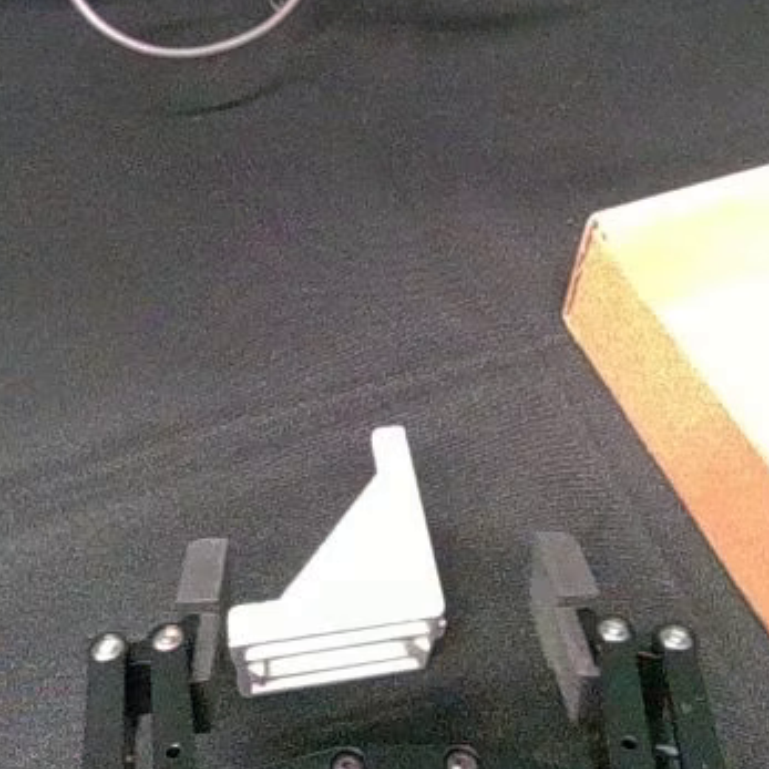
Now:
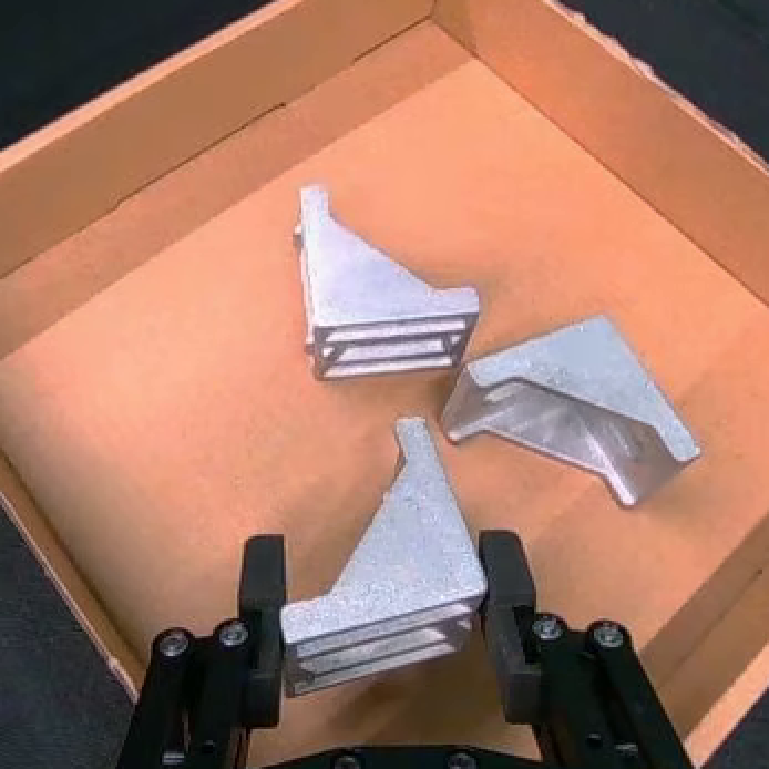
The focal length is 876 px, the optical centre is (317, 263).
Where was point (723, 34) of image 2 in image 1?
out of view
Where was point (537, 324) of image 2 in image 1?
out of view
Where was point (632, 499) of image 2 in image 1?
out of view
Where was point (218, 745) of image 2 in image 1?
on the gripper
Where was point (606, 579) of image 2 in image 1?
out of view
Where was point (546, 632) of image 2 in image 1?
on the gripper
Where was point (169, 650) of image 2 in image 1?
on the gripper
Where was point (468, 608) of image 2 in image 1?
on the gripper
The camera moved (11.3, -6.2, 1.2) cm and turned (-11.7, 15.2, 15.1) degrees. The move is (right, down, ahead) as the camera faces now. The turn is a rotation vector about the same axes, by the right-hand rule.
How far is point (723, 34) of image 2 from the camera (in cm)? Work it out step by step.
Match in image 1: out of view, so can't triangulate
Depth by eye ~ 31.0 cm
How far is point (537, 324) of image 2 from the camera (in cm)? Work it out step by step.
Match in image 1: out of view, so can't triangulate
Depth by eye ~ 24.7 cm
